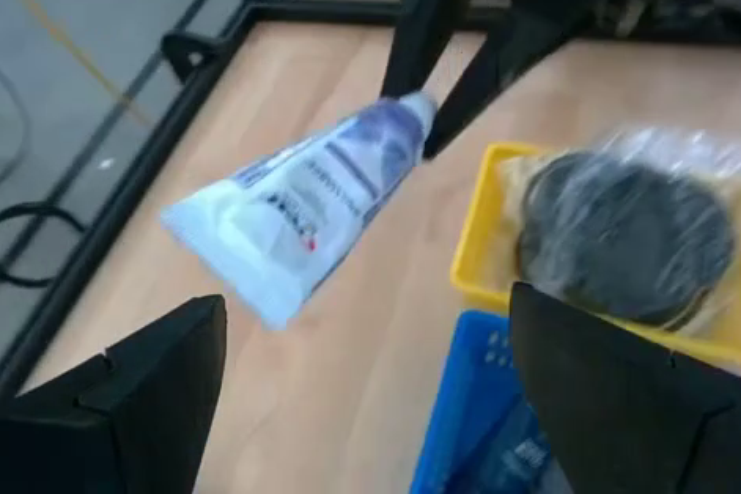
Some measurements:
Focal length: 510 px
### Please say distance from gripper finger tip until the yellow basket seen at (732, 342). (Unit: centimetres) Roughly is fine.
Around 26 cm.

